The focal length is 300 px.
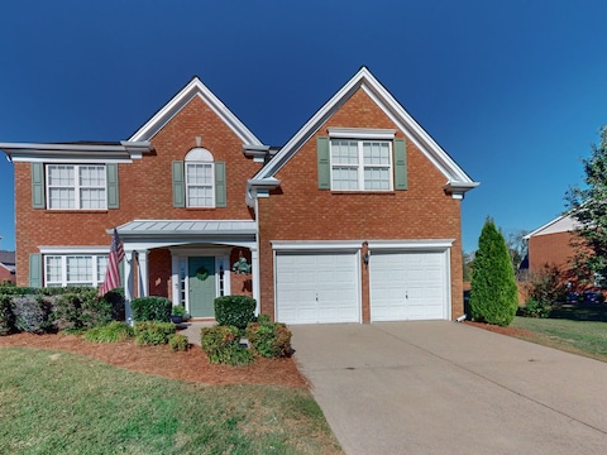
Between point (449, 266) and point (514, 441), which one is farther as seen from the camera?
point (449, 266)

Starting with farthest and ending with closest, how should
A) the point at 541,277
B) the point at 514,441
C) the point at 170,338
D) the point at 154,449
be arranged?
the point at 541,277
the point at 170,338
the point at 514,441
the point at 154,449

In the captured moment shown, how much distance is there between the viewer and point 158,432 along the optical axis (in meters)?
3.42

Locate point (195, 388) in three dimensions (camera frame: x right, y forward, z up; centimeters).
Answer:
(-178, 476, -261)

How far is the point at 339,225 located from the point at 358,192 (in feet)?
4.22

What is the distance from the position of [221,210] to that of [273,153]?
3.34 metres

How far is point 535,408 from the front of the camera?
4.80 m

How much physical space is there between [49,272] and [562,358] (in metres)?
14.9

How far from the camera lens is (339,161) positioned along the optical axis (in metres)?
10.5

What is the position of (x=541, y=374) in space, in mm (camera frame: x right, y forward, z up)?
(4294, 6217, -2697)

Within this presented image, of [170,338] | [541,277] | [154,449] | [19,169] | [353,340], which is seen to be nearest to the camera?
[154,449]

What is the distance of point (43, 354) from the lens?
606 cm

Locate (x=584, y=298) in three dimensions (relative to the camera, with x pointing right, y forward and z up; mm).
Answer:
(17558, 21852, -4511)

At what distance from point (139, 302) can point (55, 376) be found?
11.0ft

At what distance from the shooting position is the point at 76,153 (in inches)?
401

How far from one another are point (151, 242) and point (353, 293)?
22.2ft

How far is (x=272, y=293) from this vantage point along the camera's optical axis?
9.59 meters

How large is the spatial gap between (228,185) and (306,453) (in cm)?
964

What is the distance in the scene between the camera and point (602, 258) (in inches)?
535

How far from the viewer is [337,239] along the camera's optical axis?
1023 centimetres

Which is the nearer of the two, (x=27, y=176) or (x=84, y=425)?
(x=84, y=425)

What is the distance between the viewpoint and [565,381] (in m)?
5.92

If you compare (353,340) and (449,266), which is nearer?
(353,340)
